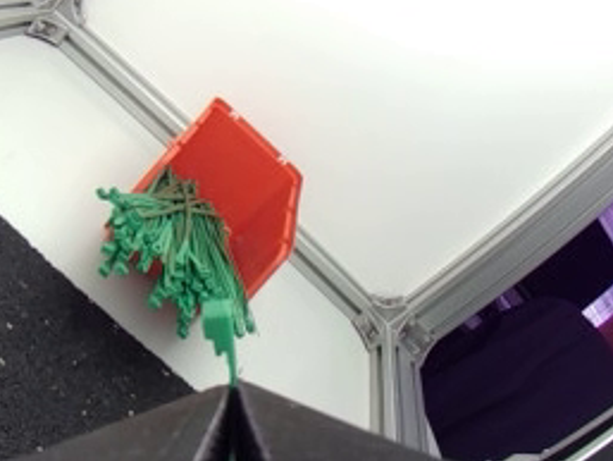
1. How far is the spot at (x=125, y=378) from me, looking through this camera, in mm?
It's about 386 mm away.
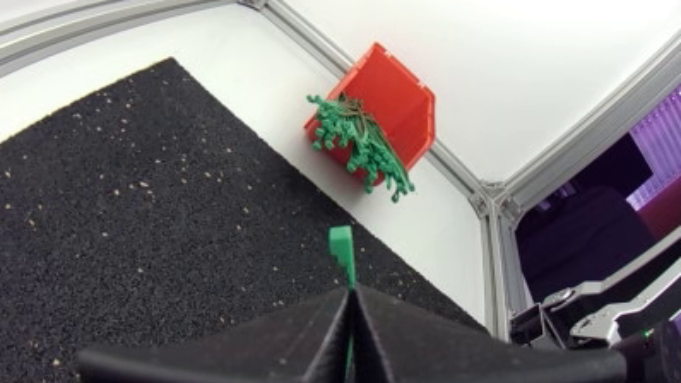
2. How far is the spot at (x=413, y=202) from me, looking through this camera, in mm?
It's about 638 mm away.
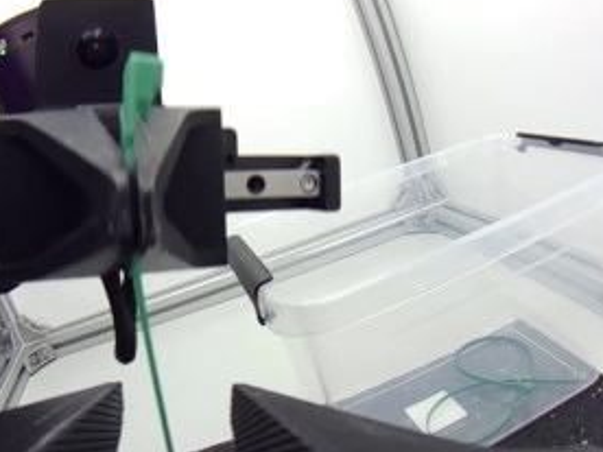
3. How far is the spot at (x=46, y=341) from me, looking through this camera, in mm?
It's about 682 mm away.
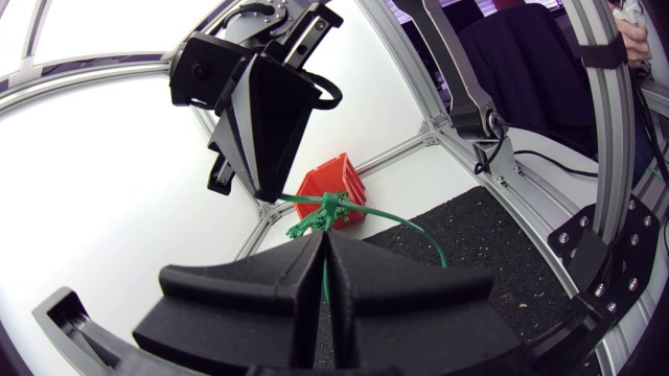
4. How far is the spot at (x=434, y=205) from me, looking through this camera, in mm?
It's about 450 mm away.
